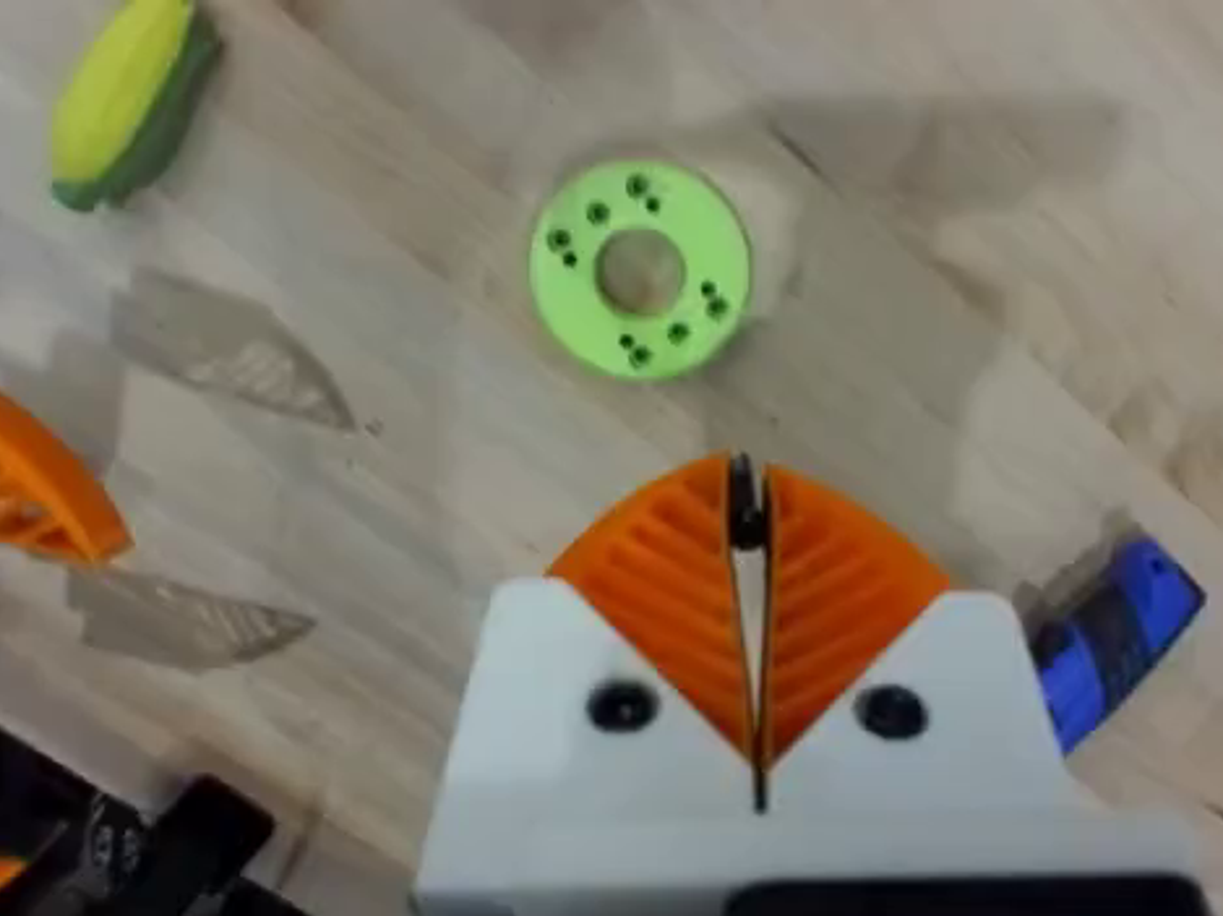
I'd like the distance from the camera to the green disc at (629, 197). Reply in plain English. Answer: 0.376 m.
From this photo, how wide is the green disc at (629, 197)? Reply in plain English. Answer: 0.088 m
